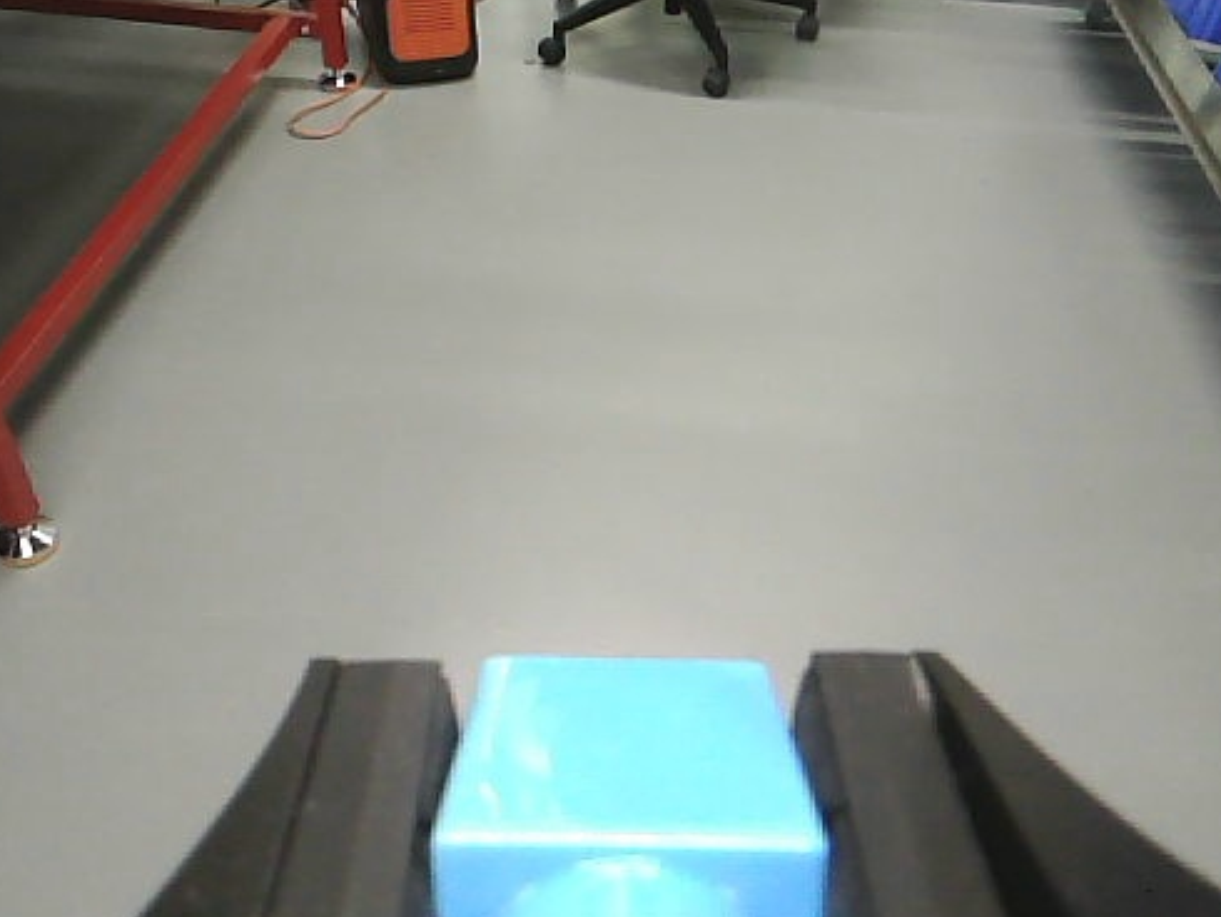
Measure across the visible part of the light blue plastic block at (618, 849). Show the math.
True size ≈ 3.0 cm
Edges: (434, 842), (825, 858)
Size in pixels = sqrt((825 - 434)^2 + (858 - 842)^2) = 391 px
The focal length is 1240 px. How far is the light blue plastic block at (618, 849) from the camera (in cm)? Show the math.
Distance from the camera = focal length * true size / size in pixels = 1240 * 3.0 / 391 = 9.5 cm
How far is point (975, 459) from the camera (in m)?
1.77
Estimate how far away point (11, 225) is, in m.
2.13
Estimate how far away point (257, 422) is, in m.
1.77
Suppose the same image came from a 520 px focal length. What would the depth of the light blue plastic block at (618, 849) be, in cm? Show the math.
Distance from the camera = focal length * true size / size in pixels = 520 * 3.0 / 391 = 4.0 cm
